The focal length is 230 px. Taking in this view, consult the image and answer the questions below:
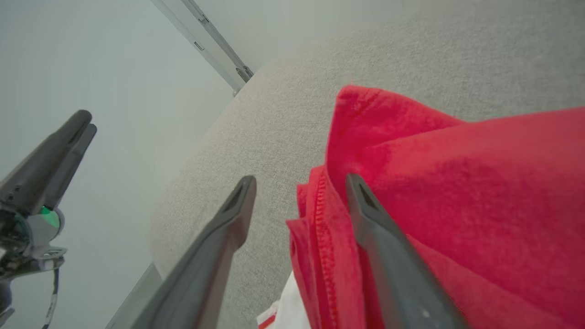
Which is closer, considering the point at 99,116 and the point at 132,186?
the point at 99,116

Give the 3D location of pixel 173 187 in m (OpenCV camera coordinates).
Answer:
(-0.210, 0.043, 0.395)

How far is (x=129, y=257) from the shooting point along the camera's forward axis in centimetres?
76.6

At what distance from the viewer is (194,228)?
0.280m

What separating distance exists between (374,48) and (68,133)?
31.8 cm

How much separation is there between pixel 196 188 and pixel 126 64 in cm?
63.9

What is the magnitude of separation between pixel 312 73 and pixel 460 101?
0.210 metres

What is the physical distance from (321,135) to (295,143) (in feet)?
0.103

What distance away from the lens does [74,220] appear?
2.142 feet

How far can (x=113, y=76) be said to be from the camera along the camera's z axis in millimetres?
687

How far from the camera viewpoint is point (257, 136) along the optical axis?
1.012ft

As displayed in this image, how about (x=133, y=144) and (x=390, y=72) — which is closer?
(x=390, y=72)

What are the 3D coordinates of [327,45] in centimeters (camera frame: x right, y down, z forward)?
(5.9, -19.8, 37.3)

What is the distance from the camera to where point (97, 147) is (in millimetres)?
688

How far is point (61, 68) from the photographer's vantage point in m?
0.588

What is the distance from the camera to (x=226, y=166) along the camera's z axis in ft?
1.030

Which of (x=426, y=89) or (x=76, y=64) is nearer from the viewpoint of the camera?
(x=426, y=89)

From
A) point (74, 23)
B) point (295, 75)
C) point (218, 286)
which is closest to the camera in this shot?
point (218, 286)

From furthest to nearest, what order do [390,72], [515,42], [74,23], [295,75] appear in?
[74,23] > [295,75] > [390,72] > [515,42]

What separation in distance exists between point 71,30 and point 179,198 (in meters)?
0.672

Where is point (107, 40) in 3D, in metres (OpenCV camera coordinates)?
(-0.564, -0.374, 0.660)

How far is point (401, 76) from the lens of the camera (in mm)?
213

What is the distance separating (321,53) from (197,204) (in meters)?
0.299
